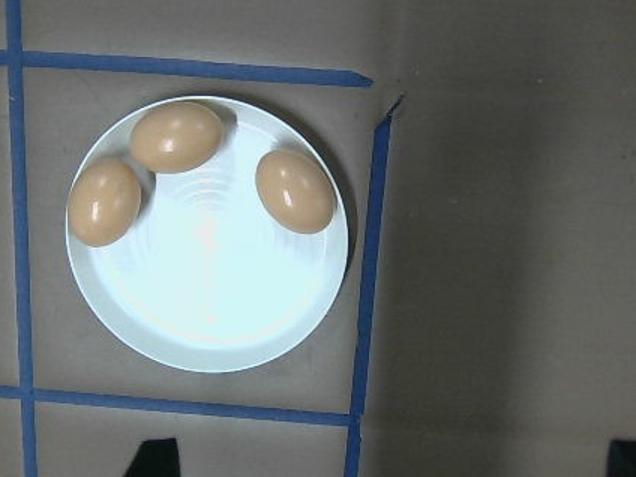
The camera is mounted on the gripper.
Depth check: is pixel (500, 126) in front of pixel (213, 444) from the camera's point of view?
Yes
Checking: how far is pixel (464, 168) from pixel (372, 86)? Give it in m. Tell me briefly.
distance from pixel (464, 168) to pixel (372, 86) is roughly 0.078 metres
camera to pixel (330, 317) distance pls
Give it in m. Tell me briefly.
The depth at pixel (330, 317) is 0.471 metres.
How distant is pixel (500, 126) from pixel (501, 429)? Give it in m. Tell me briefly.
The distance separating pixel (501, 429) and pixel (500, 126) is roughly 0.210 metres.
